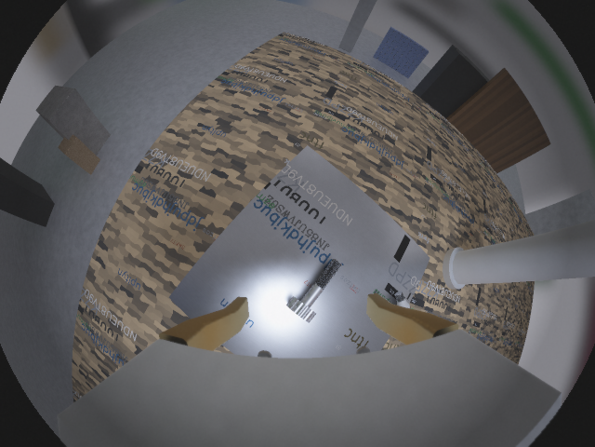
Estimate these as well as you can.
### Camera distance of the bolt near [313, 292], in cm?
The bolt near [313, 292] lies at roughly 24.2 cm from the camera.

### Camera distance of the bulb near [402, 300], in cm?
The bulb near [402, 300] lies at roughly 27.4 cm from the camera.

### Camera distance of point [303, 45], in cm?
Point [303, 45] lies at roughly 42.0 cm from the camera.

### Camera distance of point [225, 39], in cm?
Point [225, 39] lies at roughly 155.8 cm from the camera.

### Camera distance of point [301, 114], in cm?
Point [301, 114] lies at roughly 34.1 cm from the camera.

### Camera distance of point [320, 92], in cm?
Point [320, 92] lies at roughly 36.8 cm from the camera.

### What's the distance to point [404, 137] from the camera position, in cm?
The camera depth at point [404, 137] is 38.9 cm.

